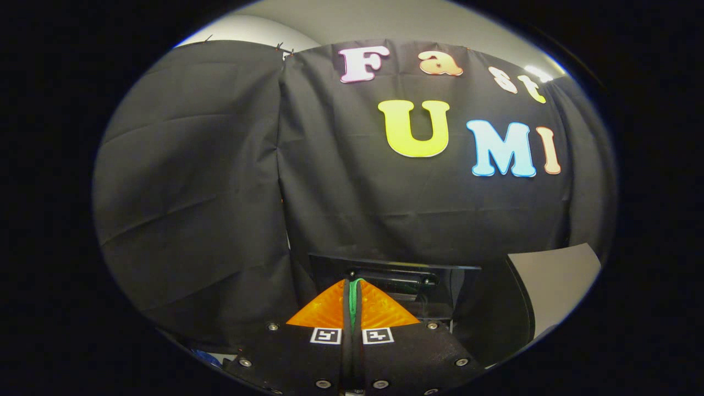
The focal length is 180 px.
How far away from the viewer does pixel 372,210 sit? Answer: Pixel 372,210 has a depth from the camera of 780 mm.
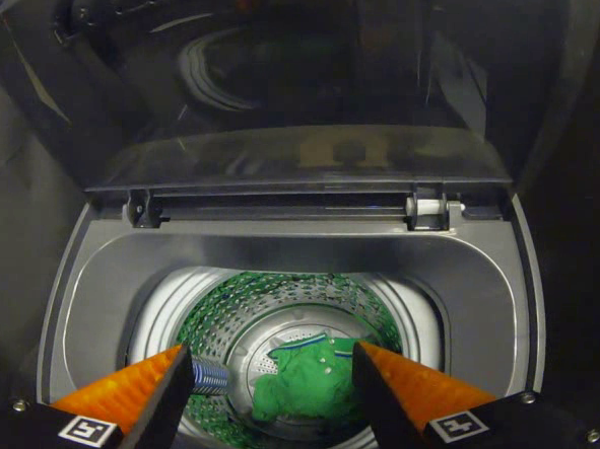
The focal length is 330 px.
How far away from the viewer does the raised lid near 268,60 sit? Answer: The raised lid near 268,60 has a depth from the camera of 141 mm.
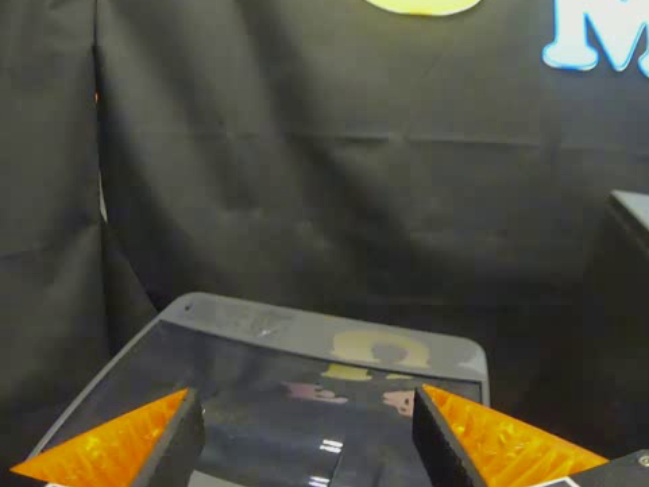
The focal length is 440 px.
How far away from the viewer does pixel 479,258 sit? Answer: Pixel 479,258 has a depth from the camera of 850 mm.
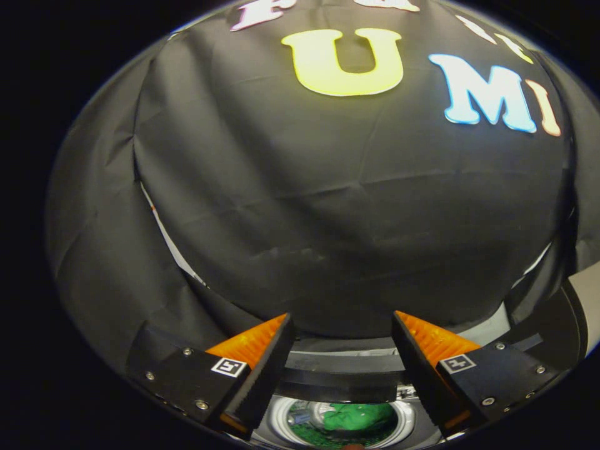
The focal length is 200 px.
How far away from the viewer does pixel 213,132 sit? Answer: Pixel 213,132 has a depth from the camera of 442 mm.
